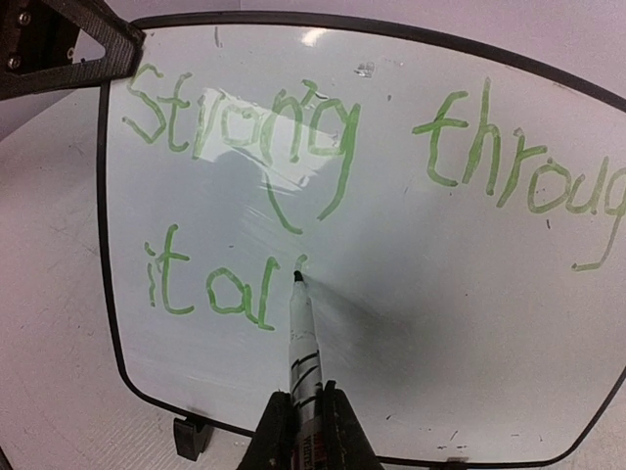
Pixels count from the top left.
> How distant is the spot at (52, 111) from the white marker at (304, 343)?
A. 21 centimeters B. 59 centimeters C. 99 centimeters D. 35 centimeters
B.
> How distant is the spot at (426, 117) from the spot at (212, 294)?
A. 12 centimeters B. 8 centimeters
A.
> How distant is the spot at (435, 191) from the spot at (264, 28)?
A. 5 centimeters B. 9 centimeters
B.
